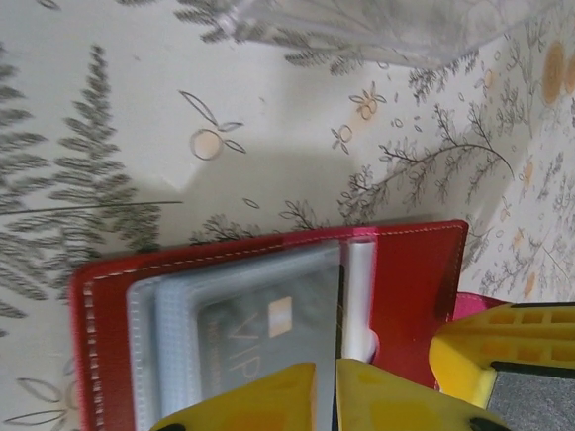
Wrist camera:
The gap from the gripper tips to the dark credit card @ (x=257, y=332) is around 25 millimetres.
